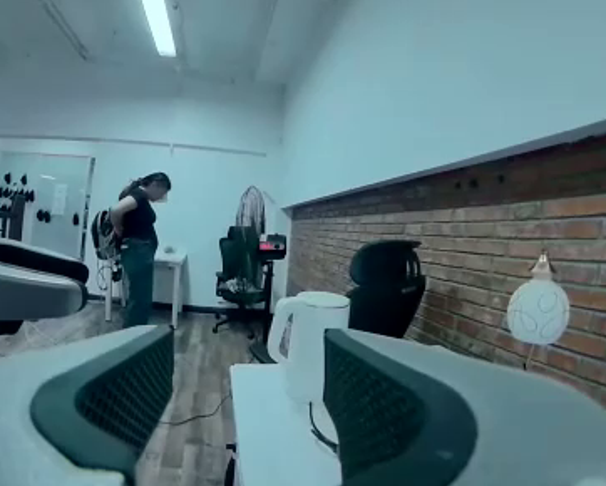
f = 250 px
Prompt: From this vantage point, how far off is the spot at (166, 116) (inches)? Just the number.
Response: 107.1

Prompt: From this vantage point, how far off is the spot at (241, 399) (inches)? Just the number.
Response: 22.8

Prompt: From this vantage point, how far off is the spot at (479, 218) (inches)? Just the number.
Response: 35.2

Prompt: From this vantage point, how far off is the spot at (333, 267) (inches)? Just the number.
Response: 80.0

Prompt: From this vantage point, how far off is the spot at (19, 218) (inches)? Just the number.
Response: 86.7

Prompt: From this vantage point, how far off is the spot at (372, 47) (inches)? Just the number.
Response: 48.5

